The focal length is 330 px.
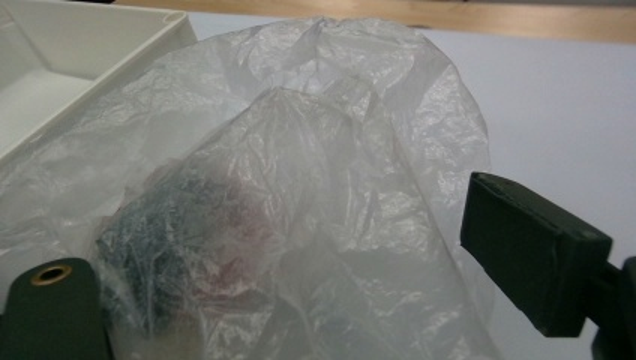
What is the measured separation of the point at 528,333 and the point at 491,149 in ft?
0.390

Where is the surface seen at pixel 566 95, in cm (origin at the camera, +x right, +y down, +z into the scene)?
(18.8, -6.4, 24.4)

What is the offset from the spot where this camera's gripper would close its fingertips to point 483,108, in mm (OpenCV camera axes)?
(118, -61, 135)

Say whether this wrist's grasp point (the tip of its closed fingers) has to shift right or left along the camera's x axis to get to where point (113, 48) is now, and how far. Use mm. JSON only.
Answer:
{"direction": "left", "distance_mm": 209}

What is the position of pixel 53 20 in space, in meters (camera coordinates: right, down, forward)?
(-0.270, -0.163, 0.332)

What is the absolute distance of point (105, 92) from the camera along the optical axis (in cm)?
20.8

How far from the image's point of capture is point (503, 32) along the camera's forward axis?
1.117ft

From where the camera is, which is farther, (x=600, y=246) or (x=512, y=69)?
(x=512, y=69)

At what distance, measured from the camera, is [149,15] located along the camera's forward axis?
10.49 inches

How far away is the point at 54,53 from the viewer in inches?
14.74

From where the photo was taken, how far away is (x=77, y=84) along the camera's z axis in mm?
372

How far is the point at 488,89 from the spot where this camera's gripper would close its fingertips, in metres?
0.212

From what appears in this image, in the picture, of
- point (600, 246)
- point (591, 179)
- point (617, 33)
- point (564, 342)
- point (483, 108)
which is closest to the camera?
point (600, 246)

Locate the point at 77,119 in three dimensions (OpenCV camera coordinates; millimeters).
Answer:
(-142, -36, 191)

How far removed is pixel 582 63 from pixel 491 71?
6.9 cm

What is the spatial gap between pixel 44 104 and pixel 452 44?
435mm

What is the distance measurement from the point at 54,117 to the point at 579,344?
0.289 meters

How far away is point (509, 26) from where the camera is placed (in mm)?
346

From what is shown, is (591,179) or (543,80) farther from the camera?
(543,80)

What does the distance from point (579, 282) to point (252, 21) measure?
430mm

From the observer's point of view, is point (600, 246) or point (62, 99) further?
point (62, 99)

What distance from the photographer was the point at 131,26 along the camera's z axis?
0.932 ft

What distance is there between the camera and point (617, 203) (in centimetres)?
18.3

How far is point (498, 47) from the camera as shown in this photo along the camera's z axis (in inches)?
11.61

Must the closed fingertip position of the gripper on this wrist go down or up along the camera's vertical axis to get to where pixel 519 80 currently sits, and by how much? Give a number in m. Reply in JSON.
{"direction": "up", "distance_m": 0.087}

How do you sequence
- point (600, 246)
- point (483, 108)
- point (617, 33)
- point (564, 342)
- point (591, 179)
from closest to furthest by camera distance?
point (600, 246) < point (564, 342) < point (591, 179) < point (483, 108) < point (617, 33)

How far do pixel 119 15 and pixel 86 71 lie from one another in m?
0.127
